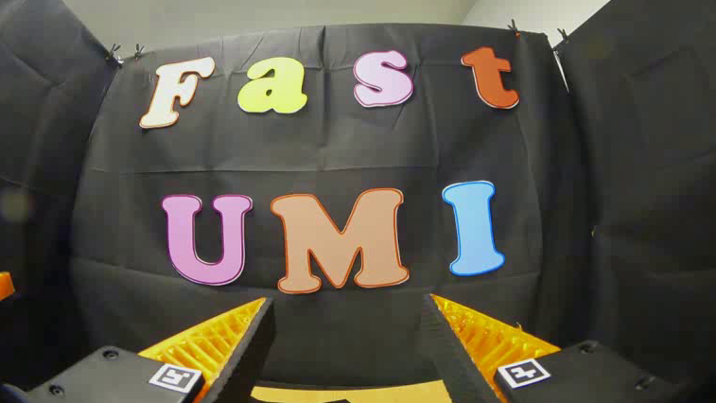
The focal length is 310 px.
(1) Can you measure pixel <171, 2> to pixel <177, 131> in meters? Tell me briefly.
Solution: roughly 1.740 m
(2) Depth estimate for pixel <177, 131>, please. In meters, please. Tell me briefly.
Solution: Pixel <177, 131> sits about 0.861 m away.
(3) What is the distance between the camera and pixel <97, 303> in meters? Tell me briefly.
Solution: 0.723 m, roughly.
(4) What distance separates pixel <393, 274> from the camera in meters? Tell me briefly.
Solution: Roughly 0.788 m from the viewpoint.
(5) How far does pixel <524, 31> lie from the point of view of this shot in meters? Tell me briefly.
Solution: Estimated at 0.950 m.
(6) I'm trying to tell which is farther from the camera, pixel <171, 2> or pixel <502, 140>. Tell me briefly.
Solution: Pixel <171, 2>.
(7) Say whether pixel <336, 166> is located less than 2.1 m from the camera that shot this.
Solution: Yes.
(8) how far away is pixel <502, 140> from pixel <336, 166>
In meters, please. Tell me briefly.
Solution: I get 0.515 m.
